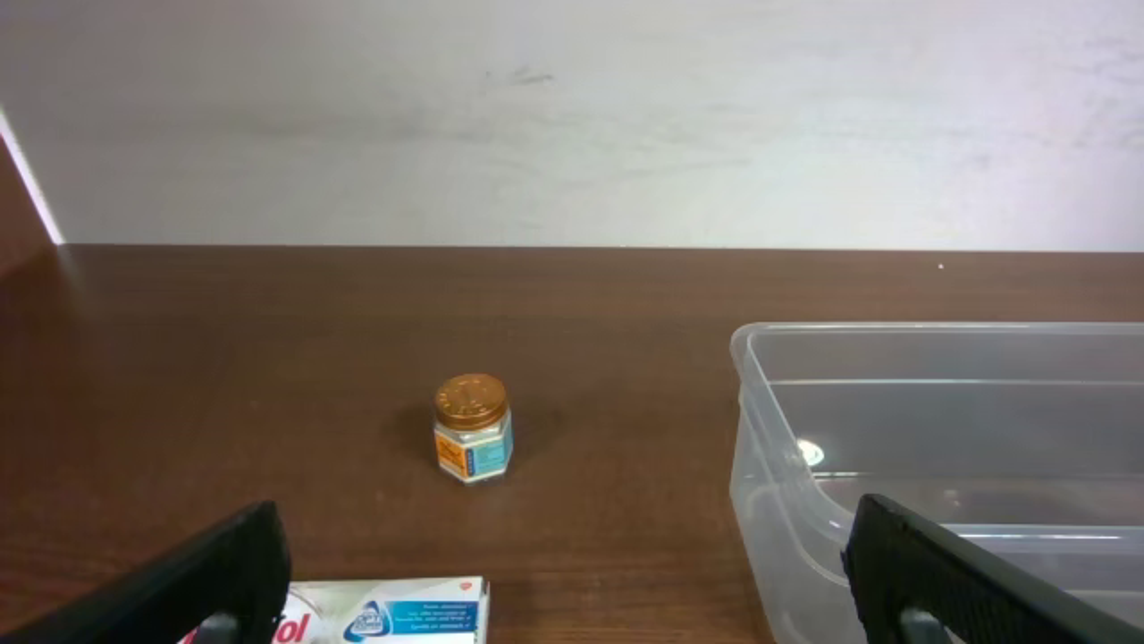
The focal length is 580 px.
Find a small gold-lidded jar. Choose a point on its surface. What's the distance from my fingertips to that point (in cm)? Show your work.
Where the fingertips would meet: pixel (569, 529), depth ≈ 9.5 cm
Small gold-lidded jar: pixel (474, 414), depth ≈ 31.9 cm
Forward = object depth - fingertip depth = 31.9 - 9.5 = 22.4 cm
Right of the fingertips ≈ -5.4 cm
Down from the fingertips ≈ 1.6 cm
Straight-line distance = √(forward² + right² + down²) = √(22.4² + (-5.4)² + 1.6²) = 23.1 cm
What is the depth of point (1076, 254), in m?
0.638
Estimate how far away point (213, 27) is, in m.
0.530
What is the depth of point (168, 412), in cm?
38.8
